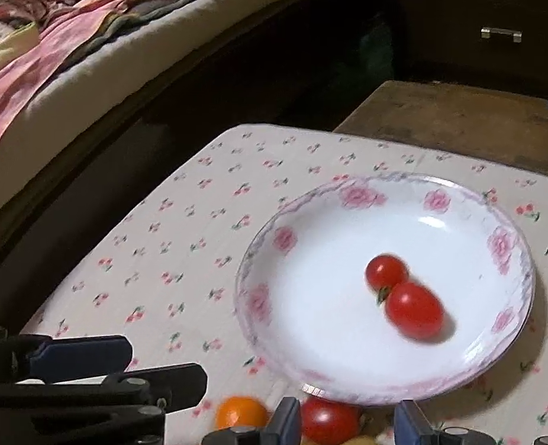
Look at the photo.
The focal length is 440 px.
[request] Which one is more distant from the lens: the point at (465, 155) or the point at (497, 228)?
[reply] the point at (465, 155)
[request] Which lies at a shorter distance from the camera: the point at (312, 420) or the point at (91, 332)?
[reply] the point at (312, 420)
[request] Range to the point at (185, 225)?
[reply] 397 millimeters
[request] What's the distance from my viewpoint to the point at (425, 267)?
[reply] 286 millimeters
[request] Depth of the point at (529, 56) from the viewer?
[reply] 840 millimeters
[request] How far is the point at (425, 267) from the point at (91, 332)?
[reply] 262 millimeters
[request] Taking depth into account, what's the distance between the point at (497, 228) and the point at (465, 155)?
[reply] 149 millimeters
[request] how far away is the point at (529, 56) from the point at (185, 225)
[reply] 877 millimeters
